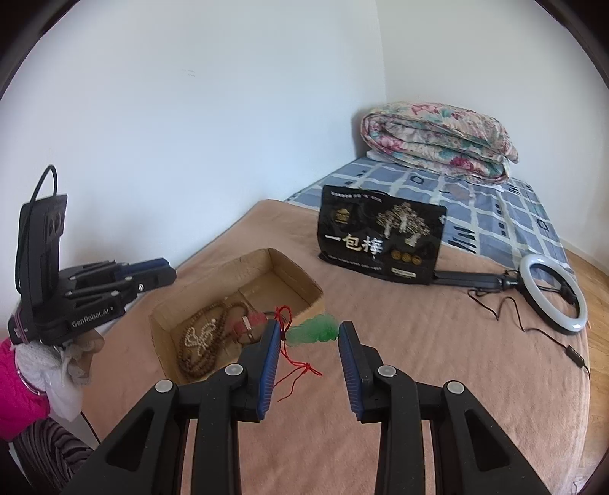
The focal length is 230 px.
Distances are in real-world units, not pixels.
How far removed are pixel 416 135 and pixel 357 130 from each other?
30.8cm

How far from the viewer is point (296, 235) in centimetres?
56.6

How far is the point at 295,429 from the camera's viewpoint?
0.806 feet

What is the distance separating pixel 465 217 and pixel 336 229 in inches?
18.94

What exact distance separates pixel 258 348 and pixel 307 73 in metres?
0.90

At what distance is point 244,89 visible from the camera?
1.610ft

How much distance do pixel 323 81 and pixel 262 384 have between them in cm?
99.1

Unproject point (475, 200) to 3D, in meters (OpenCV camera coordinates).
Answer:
(0.635, -0.239, 0.690)

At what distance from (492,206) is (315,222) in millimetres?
687

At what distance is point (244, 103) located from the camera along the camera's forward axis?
515 mm

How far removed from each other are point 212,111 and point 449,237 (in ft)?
2.25

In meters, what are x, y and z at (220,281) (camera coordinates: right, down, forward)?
(-0.158, 0.031, 0.411)

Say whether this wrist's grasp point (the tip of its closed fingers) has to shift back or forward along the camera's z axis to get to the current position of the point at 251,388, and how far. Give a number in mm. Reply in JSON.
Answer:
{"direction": "back", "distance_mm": 57}

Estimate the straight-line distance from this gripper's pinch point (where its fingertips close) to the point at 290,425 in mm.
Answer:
210

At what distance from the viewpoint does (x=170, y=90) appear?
1.125 ft

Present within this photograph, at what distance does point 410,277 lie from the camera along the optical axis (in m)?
0.41

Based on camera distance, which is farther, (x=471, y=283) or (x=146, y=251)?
(x=146, y=251)

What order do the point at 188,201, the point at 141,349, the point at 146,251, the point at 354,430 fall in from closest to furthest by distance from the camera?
the point at 354,430 < the point at 141,349 < the point at 146,251 < the point at 188,201

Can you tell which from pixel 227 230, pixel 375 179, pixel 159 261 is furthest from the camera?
pixel 375 179

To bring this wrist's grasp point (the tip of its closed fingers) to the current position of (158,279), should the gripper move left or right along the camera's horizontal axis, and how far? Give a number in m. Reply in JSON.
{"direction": "left", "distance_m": 0.137}

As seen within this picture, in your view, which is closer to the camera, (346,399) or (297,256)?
(346,399)

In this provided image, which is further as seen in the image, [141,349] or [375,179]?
[375,179]

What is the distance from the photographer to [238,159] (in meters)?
0.58

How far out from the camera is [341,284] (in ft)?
1.43

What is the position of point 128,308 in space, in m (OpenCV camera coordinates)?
(-0.421, 0.105, 0.432)

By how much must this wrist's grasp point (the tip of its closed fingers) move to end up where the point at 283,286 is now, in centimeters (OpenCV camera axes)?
(-4.3, 0.4, 30.7)

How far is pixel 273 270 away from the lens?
0.47 m
